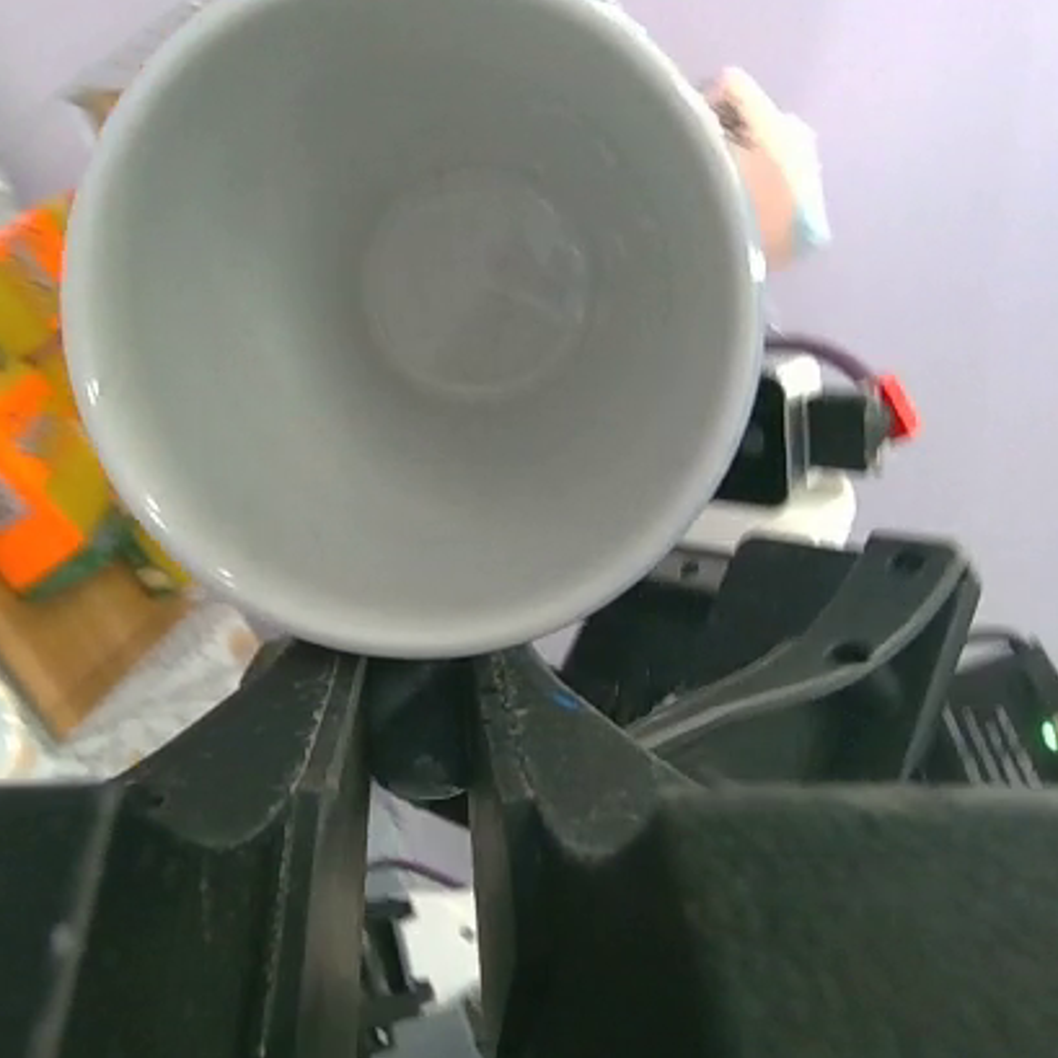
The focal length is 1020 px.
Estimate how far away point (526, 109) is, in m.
0.12
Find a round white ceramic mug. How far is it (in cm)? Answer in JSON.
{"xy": [412, 303], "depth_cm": 14.6}
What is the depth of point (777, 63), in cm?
67.5
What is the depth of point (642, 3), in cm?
68.7
